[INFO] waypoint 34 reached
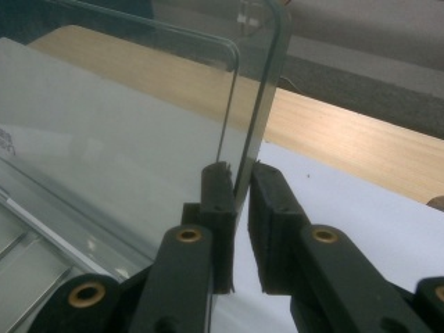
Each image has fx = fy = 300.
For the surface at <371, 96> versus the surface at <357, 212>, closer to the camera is the surface at <357, 212>.
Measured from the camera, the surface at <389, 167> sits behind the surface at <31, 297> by 0.089 m.
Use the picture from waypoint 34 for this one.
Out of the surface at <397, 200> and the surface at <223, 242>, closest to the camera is the surface at <223, 242>.
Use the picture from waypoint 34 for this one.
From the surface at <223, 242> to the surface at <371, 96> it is 1.446 m.
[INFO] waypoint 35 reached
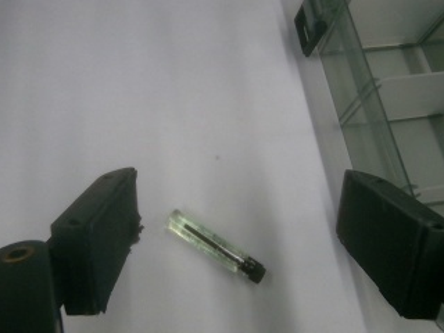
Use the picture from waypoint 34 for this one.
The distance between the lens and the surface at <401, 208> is 0.211 m.
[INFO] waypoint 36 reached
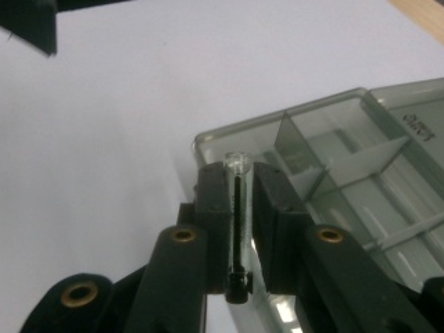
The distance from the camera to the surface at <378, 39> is 0.317 m.
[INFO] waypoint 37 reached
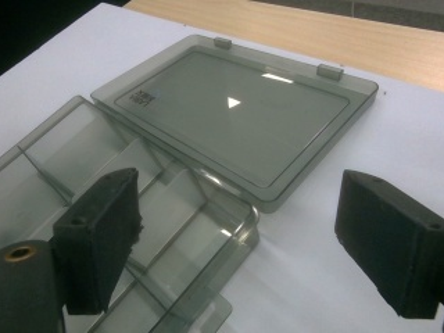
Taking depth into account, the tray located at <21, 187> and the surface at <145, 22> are 0.277 m apart.
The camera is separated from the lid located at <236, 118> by 0.253 m.
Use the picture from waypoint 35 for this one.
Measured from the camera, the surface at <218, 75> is 0.179 m away.
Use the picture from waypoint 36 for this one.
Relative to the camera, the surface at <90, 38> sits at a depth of 0.296 m.
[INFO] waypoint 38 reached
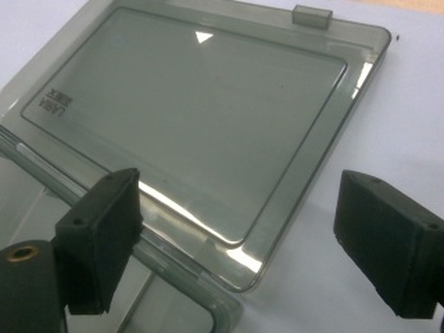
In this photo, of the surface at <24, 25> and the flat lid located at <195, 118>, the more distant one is the surface at <24, 25>.
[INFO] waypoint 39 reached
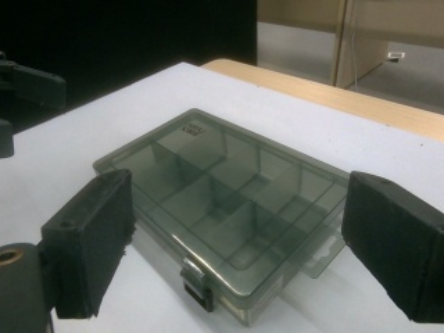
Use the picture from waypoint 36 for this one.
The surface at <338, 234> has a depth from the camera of 0.068 m.
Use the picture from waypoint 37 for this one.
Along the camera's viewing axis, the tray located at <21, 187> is 0.206 m out.
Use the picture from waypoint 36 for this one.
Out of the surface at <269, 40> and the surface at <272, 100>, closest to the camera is the surface at <272, 100>.
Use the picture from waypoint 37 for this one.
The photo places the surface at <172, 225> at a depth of 0.194 m.
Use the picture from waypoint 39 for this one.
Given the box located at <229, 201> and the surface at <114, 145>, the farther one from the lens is the surface at <114, 145>.
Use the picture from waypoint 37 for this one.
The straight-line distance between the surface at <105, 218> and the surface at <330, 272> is 0.139 m.
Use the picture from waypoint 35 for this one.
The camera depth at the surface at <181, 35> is 0.187 m.
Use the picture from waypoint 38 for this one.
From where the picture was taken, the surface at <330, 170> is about 0.142 m away.
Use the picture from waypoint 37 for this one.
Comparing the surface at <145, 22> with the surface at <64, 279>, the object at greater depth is the surface at <145, 22>.
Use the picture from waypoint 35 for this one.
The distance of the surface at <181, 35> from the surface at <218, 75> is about 0.038 m.
